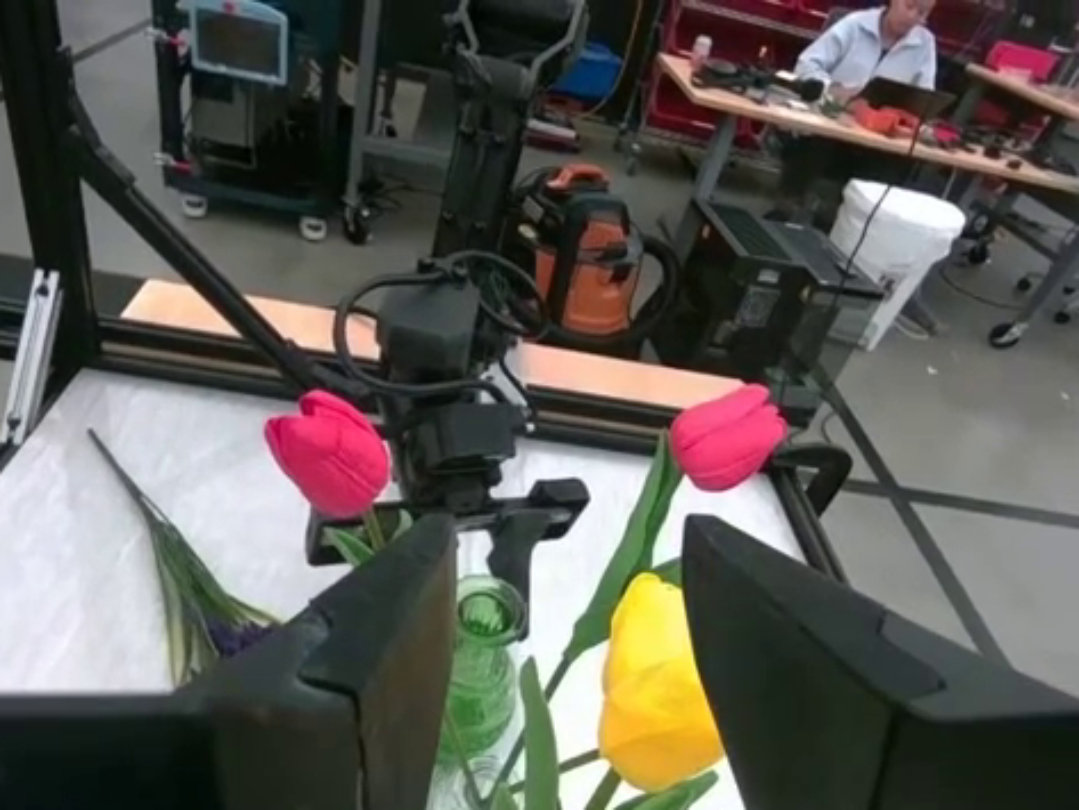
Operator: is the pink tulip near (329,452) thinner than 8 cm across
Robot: Yep
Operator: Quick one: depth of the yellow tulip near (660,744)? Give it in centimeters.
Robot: 19.1 cm
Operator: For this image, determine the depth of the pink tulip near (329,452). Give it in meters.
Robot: 0.246 m
